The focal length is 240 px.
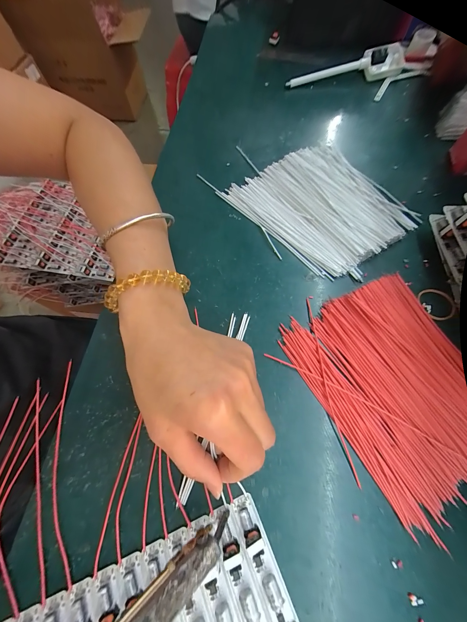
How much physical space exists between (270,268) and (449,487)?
0.203 meters

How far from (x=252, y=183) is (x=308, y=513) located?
0.299 meters

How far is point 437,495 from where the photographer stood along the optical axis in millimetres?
159

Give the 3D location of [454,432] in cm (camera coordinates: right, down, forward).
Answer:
(15.1, 8.3, 16.5)

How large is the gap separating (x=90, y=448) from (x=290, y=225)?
0.257m

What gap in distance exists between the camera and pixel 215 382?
131mm

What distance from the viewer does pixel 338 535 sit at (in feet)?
0.509

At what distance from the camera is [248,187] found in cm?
26.7

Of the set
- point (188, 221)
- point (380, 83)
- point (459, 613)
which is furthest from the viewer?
point (380, 83)

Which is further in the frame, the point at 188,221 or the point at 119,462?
the point at 188,221

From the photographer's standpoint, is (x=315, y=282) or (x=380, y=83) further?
(x=380, y=83)

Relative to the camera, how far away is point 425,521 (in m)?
0.156

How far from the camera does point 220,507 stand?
0.527 ft

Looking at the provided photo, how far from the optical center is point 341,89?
13.51 inches

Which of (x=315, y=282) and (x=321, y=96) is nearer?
(x=315, y=282)

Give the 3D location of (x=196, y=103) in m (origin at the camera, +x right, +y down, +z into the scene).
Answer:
(-0.045, -0.252, 0.292)

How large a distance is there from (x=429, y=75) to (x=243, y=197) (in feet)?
1.044

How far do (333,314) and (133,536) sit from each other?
212 millimetres

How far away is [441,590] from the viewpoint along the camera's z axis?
0.144m

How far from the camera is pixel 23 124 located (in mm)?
196

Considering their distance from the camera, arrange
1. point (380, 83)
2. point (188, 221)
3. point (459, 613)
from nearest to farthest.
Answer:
point (459, 613) < point (188, 221) < point (380, 83)

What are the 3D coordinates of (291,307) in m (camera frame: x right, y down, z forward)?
(0.052, -0.003, 0.215)

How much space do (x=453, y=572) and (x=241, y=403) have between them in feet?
0.559
